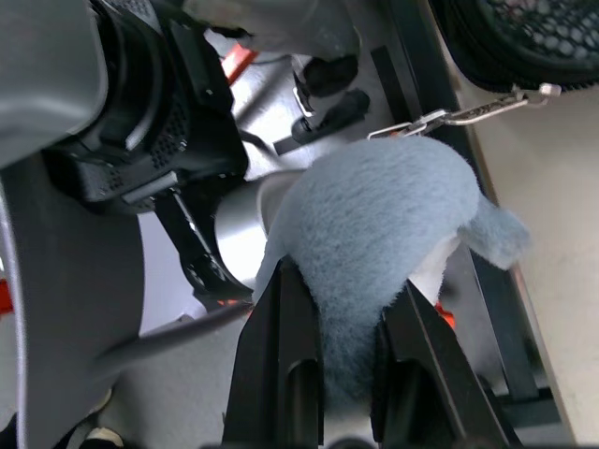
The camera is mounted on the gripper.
**Question:** What is the distance between the camera and the grey plush charm near (373, 206)?
**Answer:** 7.4 cm

**Question:** Order the point at (149, 109) and the point at (178, 228) by distance to the camera: which is closest?
**Answer:** the point at (149, 109)

**Question:** i need the depth for the point at (576, 427)
**Answer:** 15.6 cm

**Question:** I'm wondering how far the grey plush charm near (373, 206) is from the point at (571, 317).
**Answer:** 13.5 cm

**Question:** Distance of the point at (377, 217) from the lens?
**Answer:** 7.3 cm

**Question:** Seen from the camera, which is farther off, the point at (130, 60) or the point at (571, 317)?
**Answer:** the point at (130, 60)

**Question:** Could you estimate how far the point at (324, 123) is from the camera?
**Answer:** 97.2 cm

